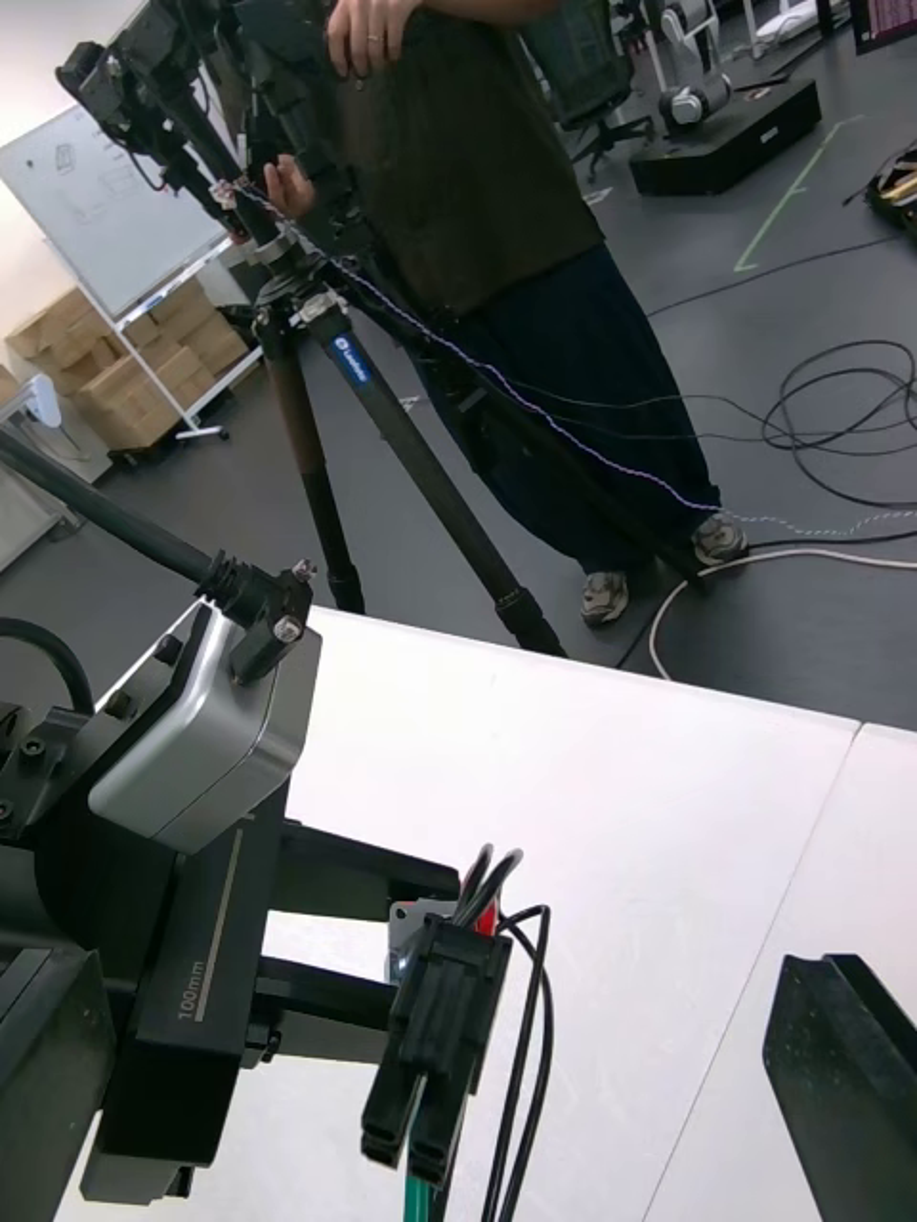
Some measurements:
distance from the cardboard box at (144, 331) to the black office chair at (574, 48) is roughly 277.4 centimetres
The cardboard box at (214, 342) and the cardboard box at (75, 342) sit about 80.8 centimetres from each other.
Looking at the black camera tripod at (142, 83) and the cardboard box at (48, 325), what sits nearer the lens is the black camera tripod.
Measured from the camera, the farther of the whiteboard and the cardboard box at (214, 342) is the cardboard box.
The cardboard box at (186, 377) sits 461.5 centimetres from the camera.
